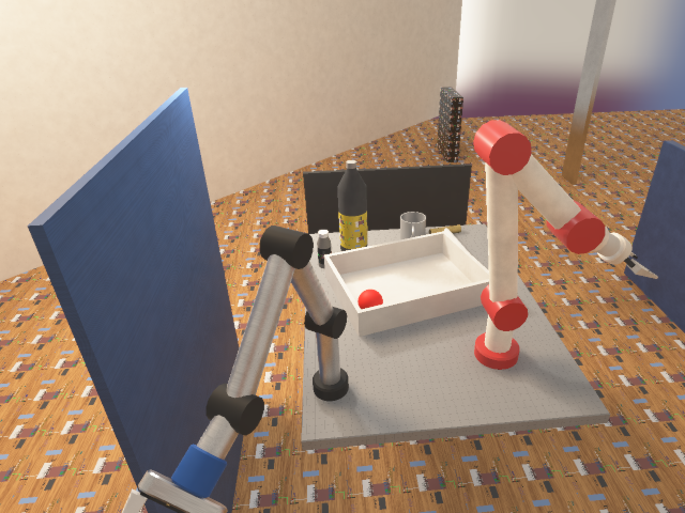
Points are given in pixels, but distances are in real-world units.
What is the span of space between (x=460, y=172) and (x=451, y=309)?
2.589 feet

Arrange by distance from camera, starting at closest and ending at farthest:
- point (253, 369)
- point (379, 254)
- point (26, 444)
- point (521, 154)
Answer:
1. point (253, 369)
2. point (521, 154)
3. point (379, 254)
4. point (26, 444)

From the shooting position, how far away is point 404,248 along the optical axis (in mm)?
1504

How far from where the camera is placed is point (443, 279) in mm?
1429

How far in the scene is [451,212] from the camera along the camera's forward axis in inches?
78.00

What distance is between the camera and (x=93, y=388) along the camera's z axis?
2.223 m

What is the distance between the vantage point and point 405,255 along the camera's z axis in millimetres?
1520

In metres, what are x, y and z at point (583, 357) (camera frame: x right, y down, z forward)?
(1.129, 0.473, 2.222)

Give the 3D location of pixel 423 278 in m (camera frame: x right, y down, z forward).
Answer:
(0.241, 0.065, 1.439)

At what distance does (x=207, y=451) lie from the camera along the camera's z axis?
2.349 feet

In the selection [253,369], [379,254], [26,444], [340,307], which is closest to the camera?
[253,369]

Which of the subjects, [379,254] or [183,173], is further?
[379,254]

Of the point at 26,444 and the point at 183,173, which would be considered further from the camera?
the point at 26,444

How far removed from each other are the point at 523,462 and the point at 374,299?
39.99 inches

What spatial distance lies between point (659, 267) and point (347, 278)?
6.379 ft

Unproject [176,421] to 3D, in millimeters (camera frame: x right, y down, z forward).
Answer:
(-394, 393, 1184)

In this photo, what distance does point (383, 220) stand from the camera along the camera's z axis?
78.23 inches

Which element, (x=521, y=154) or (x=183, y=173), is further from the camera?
(x=183, y=173)

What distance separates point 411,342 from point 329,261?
0.355 m

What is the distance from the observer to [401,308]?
1.229m

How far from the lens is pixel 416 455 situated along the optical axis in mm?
1825

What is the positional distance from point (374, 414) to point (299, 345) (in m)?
1.413

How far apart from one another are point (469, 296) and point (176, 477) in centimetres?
84.3
